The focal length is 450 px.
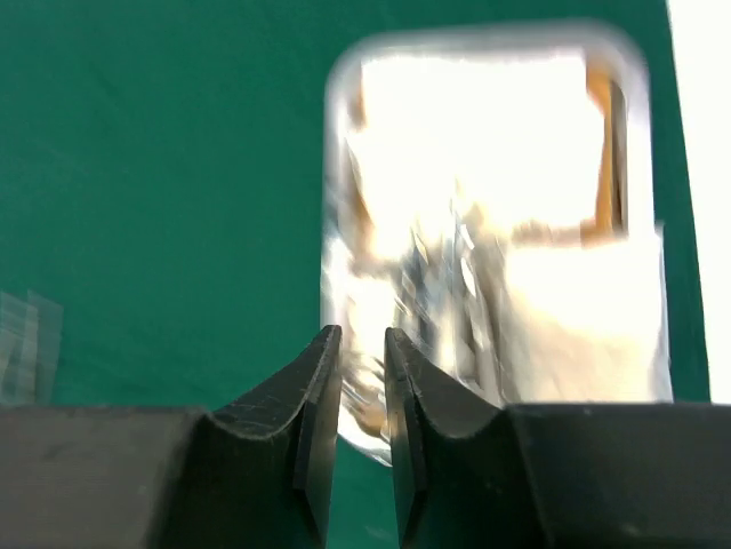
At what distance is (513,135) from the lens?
26.3 cm

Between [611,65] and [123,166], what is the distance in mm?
331

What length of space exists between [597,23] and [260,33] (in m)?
0.222

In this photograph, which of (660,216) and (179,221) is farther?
(179,221)

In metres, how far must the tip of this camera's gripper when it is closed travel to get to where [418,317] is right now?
0.127

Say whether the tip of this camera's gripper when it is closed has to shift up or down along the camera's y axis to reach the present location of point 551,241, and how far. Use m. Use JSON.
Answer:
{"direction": "up", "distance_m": 0.037}

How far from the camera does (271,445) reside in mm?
44

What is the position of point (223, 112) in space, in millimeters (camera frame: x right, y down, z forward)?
(-98, -112, 314)

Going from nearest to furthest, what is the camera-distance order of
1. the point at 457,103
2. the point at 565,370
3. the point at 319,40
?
the point at 565,370 → the point at 457,103 → the point at 319,40

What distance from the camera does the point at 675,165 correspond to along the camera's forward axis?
0.269 m

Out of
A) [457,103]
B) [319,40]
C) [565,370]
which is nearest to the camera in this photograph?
[565,370]

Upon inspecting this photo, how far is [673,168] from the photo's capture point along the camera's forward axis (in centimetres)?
26.9

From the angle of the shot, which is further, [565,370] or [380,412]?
[380,412]

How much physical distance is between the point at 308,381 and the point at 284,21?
0.973 ft

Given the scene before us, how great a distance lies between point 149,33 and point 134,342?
22.5cm

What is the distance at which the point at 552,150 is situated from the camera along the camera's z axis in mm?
259

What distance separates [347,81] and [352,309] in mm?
149

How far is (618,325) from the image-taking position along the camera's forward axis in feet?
0.776

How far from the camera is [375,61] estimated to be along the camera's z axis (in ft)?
0.953

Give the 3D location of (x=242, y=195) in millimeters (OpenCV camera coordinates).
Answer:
(-82, -53, 308)

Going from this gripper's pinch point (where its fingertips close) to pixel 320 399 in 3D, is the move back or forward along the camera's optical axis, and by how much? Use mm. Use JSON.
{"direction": "back", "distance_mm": 63}

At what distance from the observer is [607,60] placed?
0.269m

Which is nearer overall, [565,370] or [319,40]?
[565,370]

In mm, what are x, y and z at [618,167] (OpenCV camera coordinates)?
(152, -63, 266)

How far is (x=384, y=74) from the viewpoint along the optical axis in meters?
0.286

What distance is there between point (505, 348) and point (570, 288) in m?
0.049

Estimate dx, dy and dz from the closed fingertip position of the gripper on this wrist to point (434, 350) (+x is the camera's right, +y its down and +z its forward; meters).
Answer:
(0.045, 0.027, 0.119)
